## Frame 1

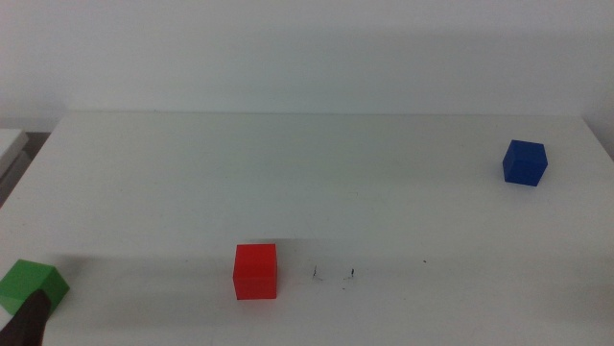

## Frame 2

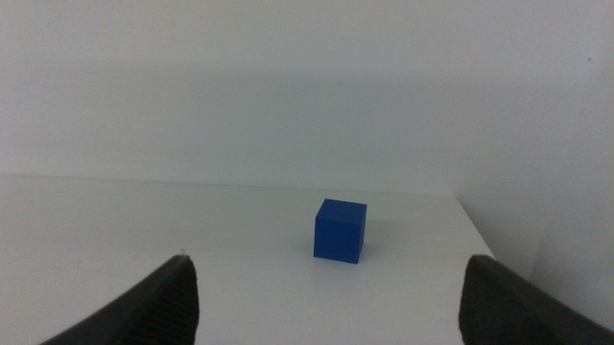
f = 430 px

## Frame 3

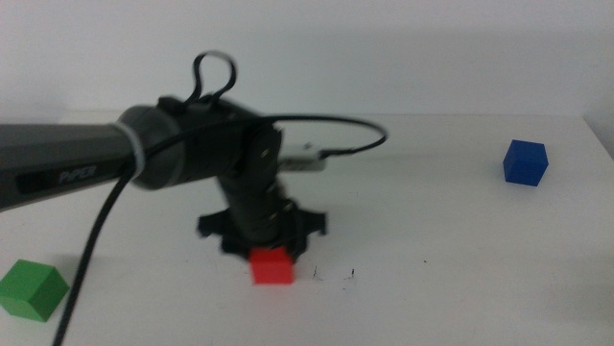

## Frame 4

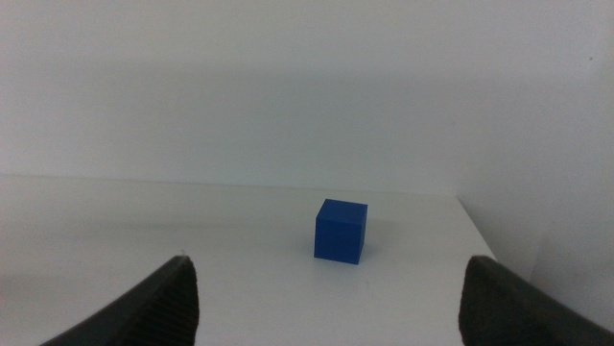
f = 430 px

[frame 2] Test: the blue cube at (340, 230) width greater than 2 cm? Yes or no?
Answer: Yes.
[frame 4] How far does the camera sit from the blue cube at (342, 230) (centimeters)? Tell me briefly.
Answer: I'd say 46.1 cm.
